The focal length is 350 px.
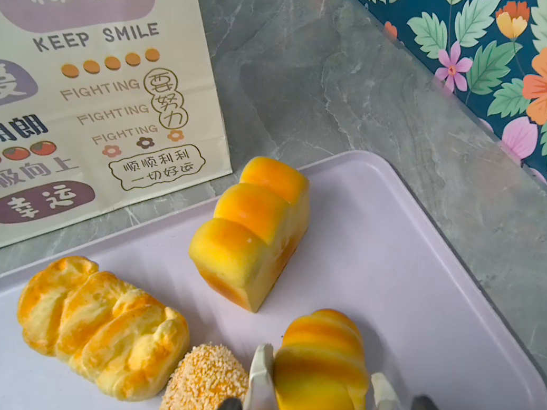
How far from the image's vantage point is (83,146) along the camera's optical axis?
11.05 inches

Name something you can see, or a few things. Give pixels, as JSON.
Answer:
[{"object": "ridged golden shell-like bun", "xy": [323, 399]}]

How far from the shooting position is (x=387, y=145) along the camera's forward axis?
0.390 metres

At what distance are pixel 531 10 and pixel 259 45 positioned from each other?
322 mm

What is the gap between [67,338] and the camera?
0.237 metres

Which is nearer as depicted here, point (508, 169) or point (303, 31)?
point (508, 169)

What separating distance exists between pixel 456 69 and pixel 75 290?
1.515ft

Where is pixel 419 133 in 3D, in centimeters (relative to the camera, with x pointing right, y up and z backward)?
(17.4, 7.9, -40.0)

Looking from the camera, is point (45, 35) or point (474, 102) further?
point (474, 102)

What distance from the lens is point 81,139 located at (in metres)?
0.276

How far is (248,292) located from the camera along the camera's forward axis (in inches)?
9.92

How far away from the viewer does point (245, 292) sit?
250 mm

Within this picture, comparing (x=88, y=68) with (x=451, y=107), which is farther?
(x=451, y=107)

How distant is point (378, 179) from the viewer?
14.16 inches

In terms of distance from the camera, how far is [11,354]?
0.278 metres

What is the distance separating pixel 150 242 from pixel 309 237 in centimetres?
14.1

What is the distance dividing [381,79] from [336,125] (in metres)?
0.108

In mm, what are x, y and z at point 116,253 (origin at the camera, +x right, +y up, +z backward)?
(-131, -39, -320)
